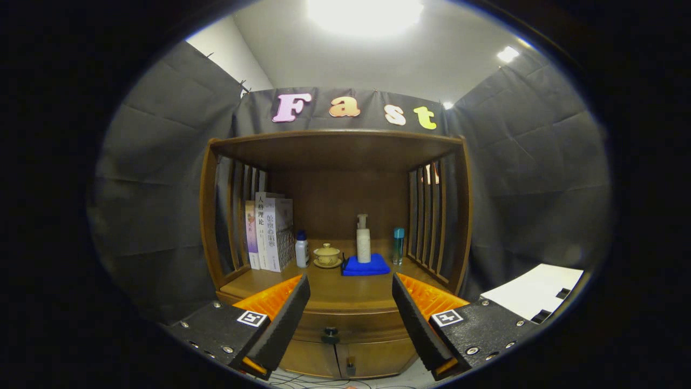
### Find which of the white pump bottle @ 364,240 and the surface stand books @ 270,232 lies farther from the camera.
The white pump bottle.

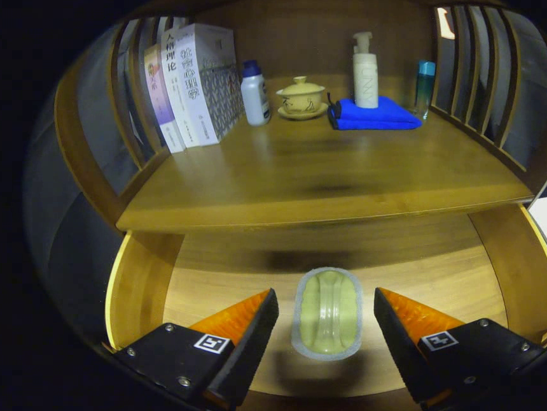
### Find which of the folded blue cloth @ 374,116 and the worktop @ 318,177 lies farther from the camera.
The folded blue cloth.

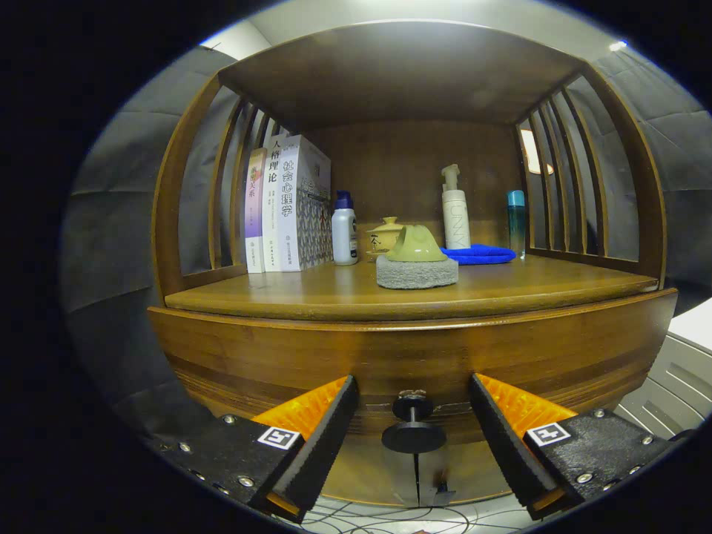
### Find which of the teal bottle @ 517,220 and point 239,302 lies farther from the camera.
The teal bottle @ 517,220.

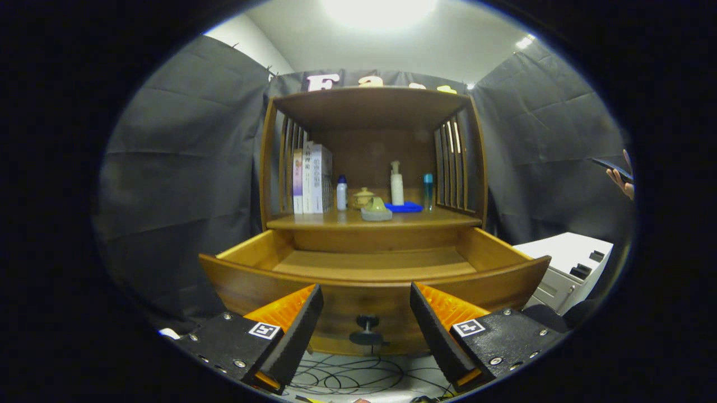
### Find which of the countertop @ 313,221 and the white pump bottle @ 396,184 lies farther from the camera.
The white pump bottle.

